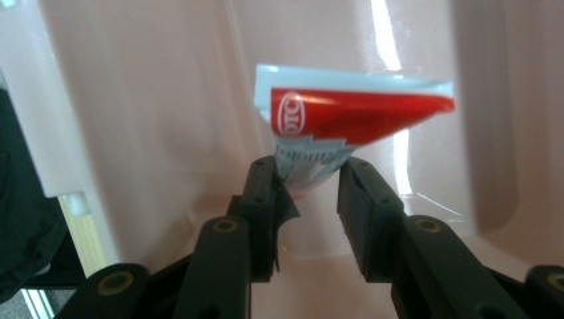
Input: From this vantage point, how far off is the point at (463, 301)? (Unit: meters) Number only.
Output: 0.046
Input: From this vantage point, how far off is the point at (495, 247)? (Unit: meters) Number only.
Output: 0.172
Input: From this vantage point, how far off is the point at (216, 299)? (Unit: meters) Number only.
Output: 0.046
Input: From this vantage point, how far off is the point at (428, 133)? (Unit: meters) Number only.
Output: 0.159
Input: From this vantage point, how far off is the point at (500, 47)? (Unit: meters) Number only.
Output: 0.149
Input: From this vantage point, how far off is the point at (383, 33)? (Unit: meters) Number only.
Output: 0.152
